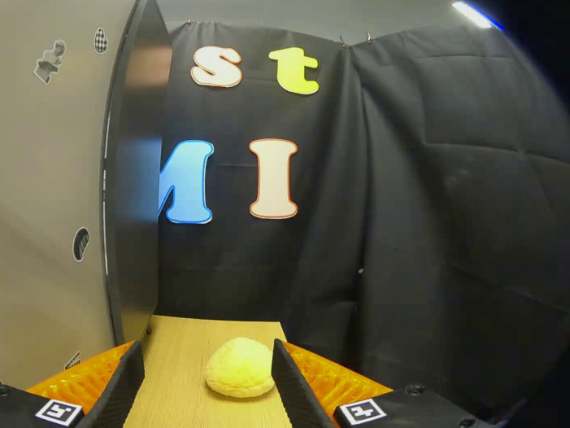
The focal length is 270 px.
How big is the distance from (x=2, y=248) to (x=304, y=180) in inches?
31.33

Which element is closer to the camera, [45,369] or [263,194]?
[45,369]

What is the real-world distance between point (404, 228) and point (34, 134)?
83.8 centimetres

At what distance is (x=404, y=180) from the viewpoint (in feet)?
2.45

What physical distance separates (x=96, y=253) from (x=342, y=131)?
0.82 metres

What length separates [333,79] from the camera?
0.86 meters

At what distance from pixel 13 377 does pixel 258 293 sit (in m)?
0.77

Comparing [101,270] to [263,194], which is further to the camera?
[263,194]

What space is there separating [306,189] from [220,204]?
0.28m

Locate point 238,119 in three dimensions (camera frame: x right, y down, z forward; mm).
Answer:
(-130, -349, 783)

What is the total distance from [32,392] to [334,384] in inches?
5.13

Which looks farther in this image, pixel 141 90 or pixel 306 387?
pixel 141 90

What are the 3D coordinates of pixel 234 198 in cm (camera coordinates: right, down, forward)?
(-15.3, -5.3, 78.8)

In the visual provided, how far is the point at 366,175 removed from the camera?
82.1 cm

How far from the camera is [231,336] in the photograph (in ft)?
2.17

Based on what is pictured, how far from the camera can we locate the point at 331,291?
2.724ft

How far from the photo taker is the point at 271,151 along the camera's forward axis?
2.665 feet

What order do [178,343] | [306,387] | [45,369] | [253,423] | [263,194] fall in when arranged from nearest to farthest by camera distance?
[306,387] → [45,369] → [253,423] → [178,343] → [263,194]

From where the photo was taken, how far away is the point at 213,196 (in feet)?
2.52

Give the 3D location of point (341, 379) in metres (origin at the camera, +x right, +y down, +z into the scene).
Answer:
(0.032, 0.082, 0.095)

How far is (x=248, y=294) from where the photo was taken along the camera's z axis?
2.663 feet

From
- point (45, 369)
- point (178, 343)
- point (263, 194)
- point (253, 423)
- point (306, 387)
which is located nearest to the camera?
point (306, 387)

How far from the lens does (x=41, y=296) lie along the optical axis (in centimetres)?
14.4
